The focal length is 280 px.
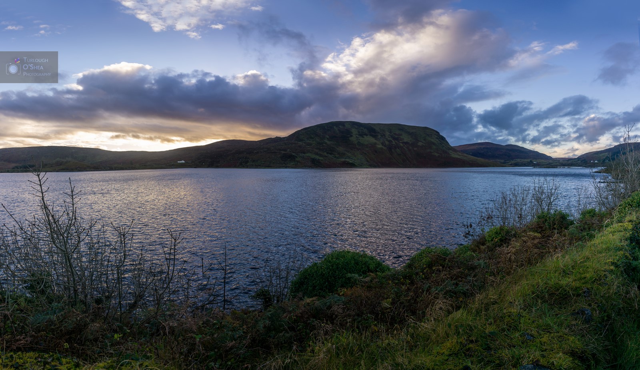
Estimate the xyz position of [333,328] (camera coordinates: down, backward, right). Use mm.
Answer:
(3597, -7078, 327)

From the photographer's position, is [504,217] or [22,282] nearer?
[22,282]

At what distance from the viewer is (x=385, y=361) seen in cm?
552

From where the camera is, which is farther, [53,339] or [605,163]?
[605,163]

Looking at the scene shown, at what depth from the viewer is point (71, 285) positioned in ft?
25.8

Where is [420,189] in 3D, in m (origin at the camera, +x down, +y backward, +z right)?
(0.98, -62.69, 22.38)

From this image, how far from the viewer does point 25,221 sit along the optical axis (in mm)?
28438

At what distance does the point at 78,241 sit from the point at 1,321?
2.63 m

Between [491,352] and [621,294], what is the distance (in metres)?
4.23

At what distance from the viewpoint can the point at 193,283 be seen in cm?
1540

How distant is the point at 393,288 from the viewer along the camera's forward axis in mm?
10133

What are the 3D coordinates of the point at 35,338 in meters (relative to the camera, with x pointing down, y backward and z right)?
(3.13, -5.75, -5.80)

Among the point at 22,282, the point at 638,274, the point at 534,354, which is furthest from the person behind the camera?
the point at 22,282

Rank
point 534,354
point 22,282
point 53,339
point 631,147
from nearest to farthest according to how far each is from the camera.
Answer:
point 534,354 → point 53,339 → point 22,282 → point 631,147

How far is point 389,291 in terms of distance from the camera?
974 cm

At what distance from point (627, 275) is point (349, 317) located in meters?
7.22

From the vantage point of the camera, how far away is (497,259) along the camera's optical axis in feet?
36.2

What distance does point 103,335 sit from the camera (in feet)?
22.0

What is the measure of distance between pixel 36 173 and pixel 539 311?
12.8 metres

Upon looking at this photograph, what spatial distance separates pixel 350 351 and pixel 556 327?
13.6 feet

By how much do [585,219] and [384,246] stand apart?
479 inches

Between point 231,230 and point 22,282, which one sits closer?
point 22,282

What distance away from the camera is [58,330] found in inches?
249
